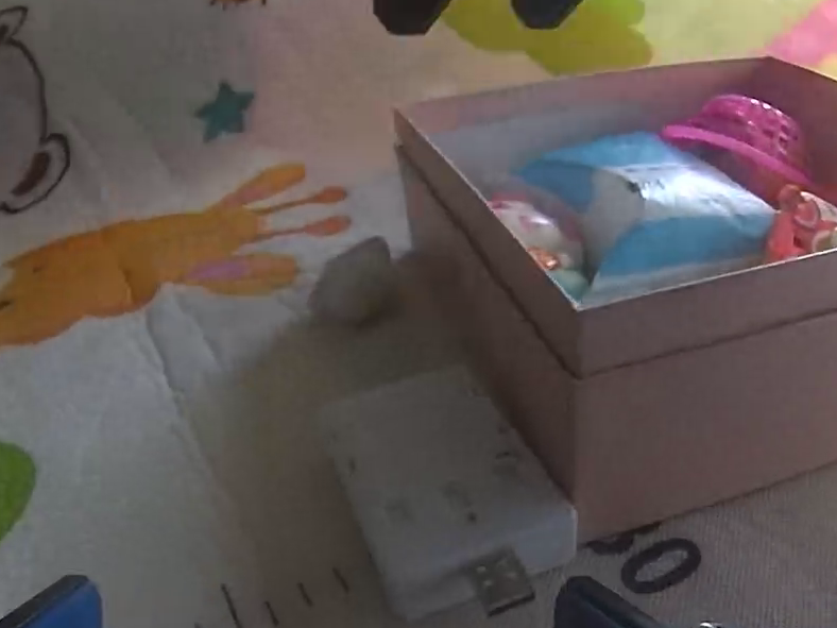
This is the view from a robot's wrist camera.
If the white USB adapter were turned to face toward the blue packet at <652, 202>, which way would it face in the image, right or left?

right

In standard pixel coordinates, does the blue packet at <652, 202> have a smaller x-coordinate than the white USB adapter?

no

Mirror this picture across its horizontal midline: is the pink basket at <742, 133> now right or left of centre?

right

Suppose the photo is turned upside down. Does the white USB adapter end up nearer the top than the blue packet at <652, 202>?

yes

